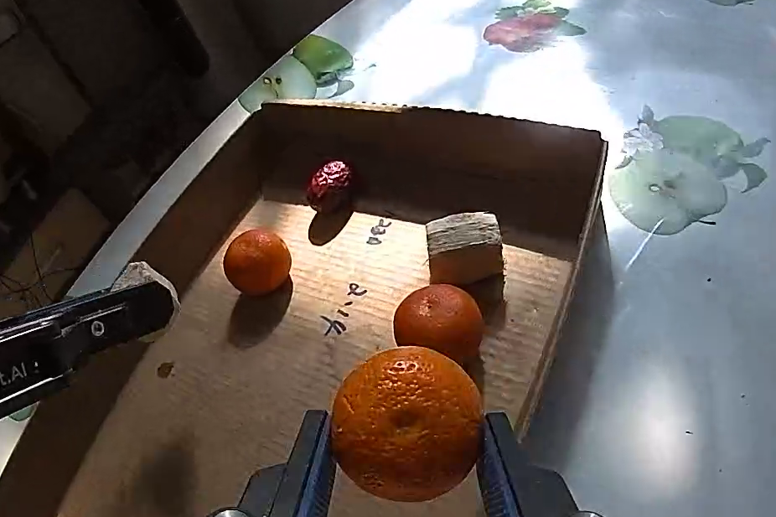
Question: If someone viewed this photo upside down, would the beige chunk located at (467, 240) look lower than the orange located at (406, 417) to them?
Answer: yes

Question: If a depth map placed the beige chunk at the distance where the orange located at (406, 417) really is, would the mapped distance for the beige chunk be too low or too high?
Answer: too low

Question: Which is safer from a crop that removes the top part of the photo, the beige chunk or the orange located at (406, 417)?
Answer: the orange

